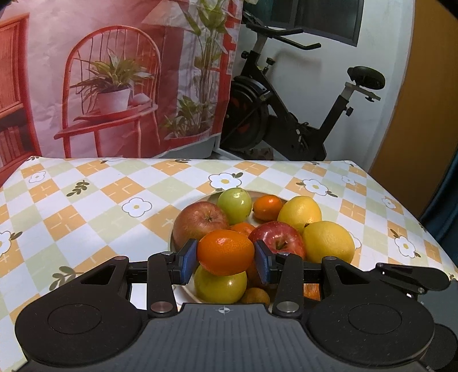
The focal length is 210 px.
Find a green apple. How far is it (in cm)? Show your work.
Location: (236, 203)
Edges: (226, 190), (246, 219)
Size in the image = √((246 - 226)² + (219 - 190)²) = 35 px
Real size ≈ 4.3 cm
Depth = focal length × real size / size in the image = 210 × 4.3 / 35 = 25.8 cm
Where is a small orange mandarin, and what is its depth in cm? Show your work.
Location: (225, 252)
Edges: (225, 229), (225, 275)
Size in the image = 275 - 229 = 46 px
Real size ≈ 3.3 cm
Depth = focal length × real size / size in the image = 210 × 3.3 / 46 = 15.1 cm
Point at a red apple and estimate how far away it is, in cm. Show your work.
Location: (201, 217)
Edges: (172, 232), (222, 211)
Size in the image = √((222 - 172)² + (232 - 211)²) = 54 px
Real size ≈ 5.5 cm
Depth = focal length × real size / size in the image = 210 × 5.5 / 54 = 21.4 cm
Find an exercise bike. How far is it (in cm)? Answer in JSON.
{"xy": [248, 124], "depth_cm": 128.9}
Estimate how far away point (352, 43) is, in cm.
91.1
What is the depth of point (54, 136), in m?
0.52
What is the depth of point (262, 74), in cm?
109.7
